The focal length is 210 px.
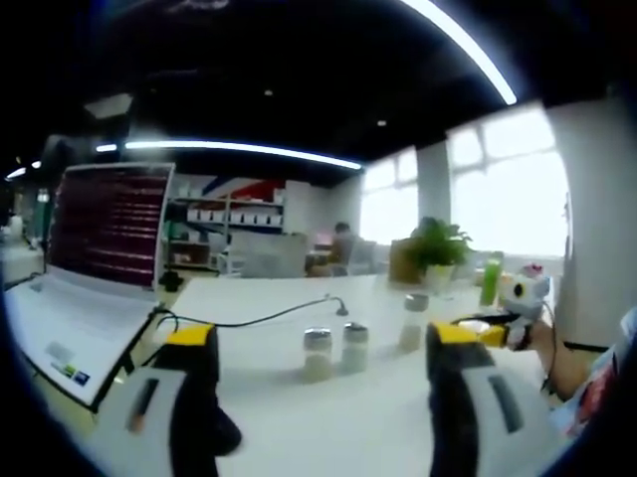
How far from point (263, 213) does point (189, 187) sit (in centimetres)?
201.3

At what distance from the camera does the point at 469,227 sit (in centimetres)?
220.7

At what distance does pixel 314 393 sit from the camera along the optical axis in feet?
0.834

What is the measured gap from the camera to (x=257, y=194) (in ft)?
16.365

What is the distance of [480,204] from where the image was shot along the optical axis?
2.057 m

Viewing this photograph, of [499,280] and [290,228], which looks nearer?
[499,280]

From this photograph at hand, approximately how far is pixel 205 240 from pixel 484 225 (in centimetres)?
532.4

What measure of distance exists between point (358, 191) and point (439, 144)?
7.447ft

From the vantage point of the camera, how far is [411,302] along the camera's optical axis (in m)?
0.397

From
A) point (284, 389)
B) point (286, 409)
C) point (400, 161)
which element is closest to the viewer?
point (286, 409)

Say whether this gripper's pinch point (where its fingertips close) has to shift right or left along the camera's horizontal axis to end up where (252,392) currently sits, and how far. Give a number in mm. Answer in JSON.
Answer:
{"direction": "left", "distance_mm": 106}

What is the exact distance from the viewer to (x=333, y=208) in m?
5.562

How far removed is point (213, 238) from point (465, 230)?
3730mm

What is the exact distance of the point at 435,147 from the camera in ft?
8.689

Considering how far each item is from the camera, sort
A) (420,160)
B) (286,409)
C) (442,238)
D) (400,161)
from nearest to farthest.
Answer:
(286,409), (442,238), (420,160), (400,161)

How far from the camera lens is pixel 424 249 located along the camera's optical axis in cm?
101.8

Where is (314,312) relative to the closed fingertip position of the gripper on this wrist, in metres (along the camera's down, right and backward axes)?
(0.194, -0.029, -0.514)

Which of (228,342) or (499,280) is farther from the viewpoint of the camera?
(499,280)

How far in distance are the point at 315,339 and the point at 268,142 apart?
4100 mm

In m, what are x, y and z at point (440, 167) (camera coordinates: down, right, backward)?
(-1.018, 1.716, -2.604)

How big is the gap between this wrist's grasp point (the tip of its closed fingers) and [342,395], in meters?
0.233

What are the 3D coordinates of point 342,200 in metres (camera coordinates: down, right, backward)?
(-0.918, 0.479, -5.209)

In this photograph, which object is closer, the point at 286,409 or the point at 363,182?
the point at 286,409

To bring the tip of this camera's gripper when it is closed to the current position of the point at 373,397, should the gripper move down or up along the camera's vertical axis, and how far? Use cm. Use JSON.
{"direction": "down", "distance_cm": 19.6}

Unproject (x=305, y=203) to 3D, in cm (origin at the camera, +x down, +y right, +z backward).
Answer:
(-87.5, -49.7, -542.0)

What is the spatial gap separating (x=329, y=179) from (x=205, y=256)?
3878 mm

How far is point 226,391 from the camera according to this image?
224mm
